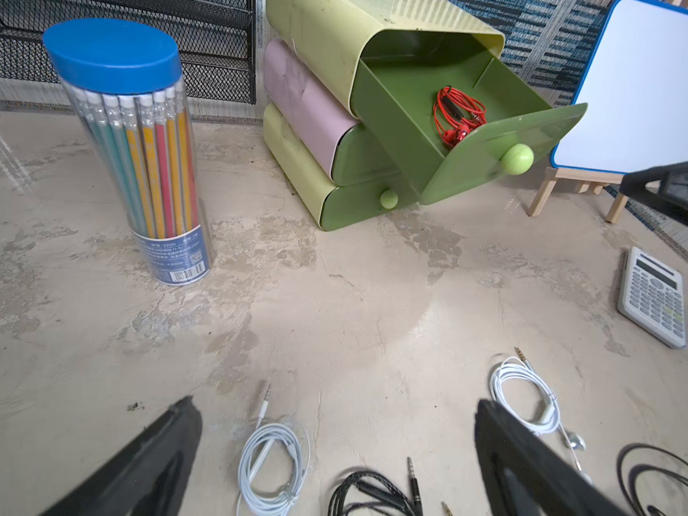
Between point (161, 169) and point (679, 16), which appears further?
point (679, 16)

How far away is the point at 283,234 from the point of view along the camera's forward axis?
373mm

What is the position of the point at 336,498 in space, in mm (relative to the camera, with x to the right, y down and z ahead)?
(-6, 170, 223)

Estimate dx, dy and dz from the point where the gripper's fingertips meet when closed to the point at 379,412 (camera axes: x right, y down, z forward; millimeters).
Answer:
(33, 85, 173)

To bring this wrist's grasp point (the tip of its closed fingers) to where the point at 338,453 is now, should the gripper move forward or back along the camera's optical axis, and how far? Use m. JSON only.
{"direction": "forward", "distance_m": 0.148}

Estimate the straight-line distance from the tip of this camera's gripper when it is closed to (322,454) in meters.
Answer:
0.18

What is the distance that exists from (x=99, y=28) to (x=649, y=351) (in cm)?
63.7

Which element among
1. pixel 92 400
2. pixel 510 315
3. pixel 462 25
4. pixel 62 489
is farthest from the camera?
pixel 510 315

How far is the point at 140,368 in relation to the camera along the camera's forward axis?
25.0 centimetres

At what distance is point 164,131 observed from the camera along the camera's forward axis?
0.19 meters

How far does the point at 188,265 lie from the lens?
0.28 metres

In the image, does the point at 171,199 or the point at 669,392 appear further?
the point at 669,392

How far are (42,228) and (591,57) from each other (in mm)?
707

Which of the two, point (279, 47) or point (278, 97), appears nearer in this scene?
point (279, 47)

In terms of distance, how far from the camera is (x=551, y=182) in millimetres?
481

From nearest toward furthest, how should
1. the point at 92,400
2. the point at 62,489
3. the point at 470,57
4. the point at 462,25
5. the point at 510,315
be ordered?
the point at 62,489
the point at 92,400
the point at 462,25
the point at 470,57
the point at 510,315

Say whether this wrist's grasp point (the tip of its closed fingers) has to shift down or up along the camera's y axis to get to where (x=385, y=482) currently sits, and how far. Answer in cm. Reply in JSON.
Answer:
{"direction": "down", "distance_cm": 11.9}

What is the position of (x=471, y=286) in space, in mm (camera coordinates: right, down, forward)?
(169, 35, 386)

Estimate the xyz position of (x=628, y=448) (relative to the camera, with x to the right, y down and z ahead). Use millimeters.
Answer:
(287, 179, 300)

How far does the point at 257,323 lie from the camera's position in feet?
0.97

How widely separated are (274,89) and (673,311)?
0.62 metres

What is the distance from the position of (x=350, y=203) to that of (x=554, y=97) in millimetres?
619

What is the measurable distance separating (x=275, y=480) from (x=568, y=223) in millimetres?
590

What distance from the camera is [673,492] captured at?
283mm

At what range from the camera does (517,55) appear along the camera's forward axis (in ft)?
1.85

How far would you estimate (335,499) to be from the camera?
0.22 m

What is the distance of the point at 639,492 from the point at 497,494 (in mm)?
333
